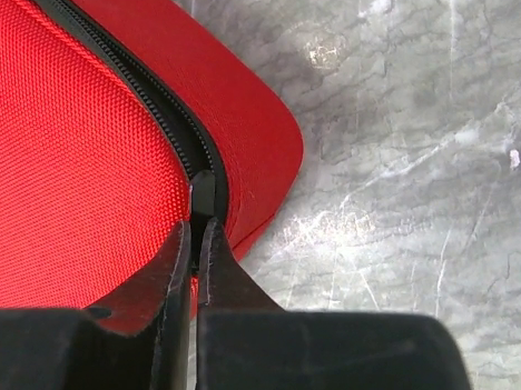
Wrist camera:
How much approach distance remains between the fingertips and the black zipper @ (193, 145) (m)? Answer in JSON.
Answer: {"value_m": 0.018}
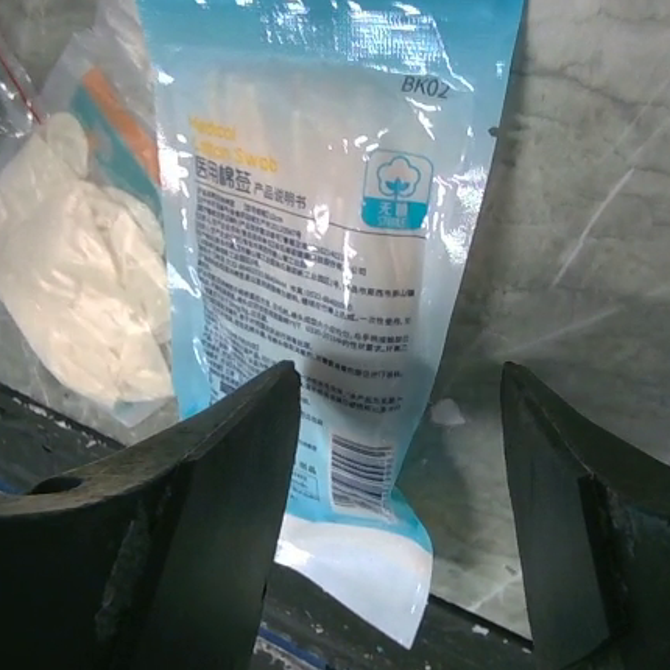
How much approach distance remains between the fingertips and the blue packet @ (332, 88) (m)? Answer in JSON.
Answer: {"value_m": 0.041}
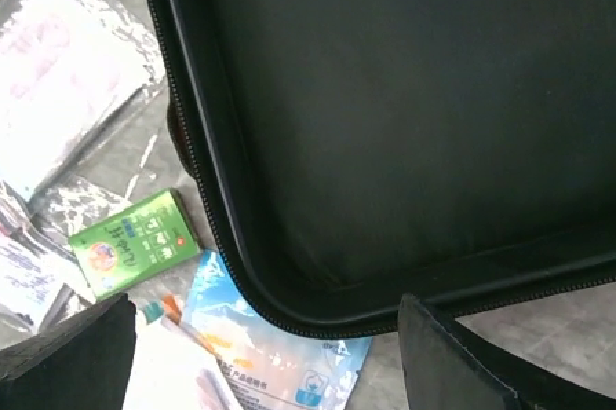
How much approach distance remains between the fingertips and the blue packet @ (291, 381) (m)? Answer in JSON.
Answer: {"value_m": 0.037}
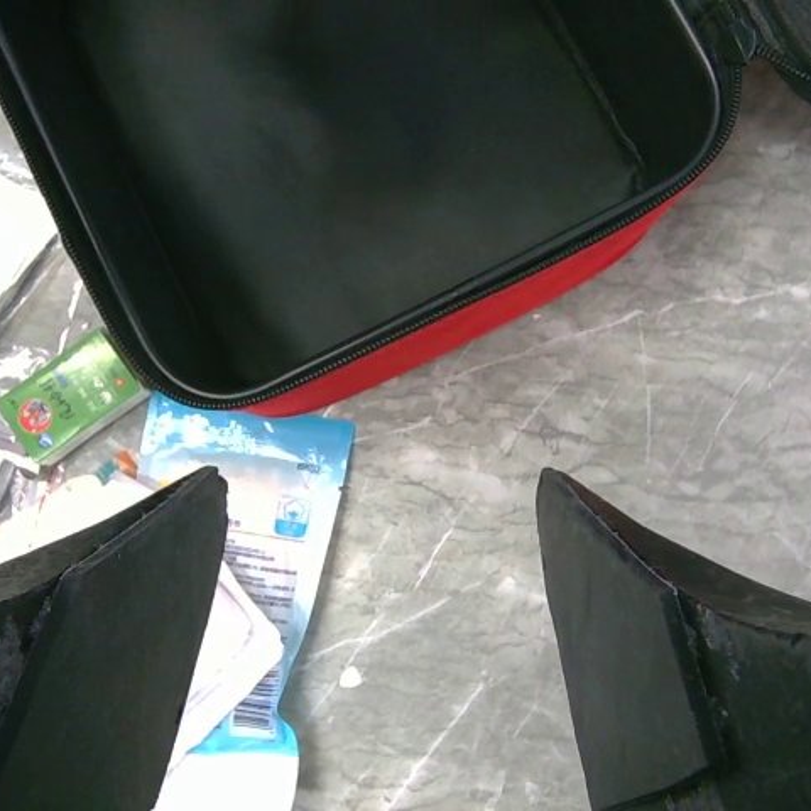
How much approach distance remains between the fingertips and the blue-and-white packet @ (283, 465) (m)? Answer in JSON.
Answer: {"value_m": 0.086}
